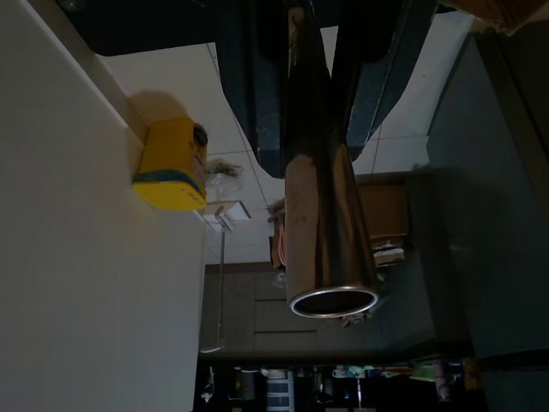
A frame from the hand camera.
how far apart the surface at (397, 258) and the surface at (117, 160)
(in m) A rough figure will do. 1.06 m.
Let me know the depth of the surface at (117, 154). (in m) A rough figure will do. 0.95 m.
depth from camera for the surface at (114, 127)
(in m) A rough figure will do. 0.94 m.
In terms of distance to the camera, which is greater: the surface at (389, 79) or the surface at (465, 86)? The surface at (465, 86).
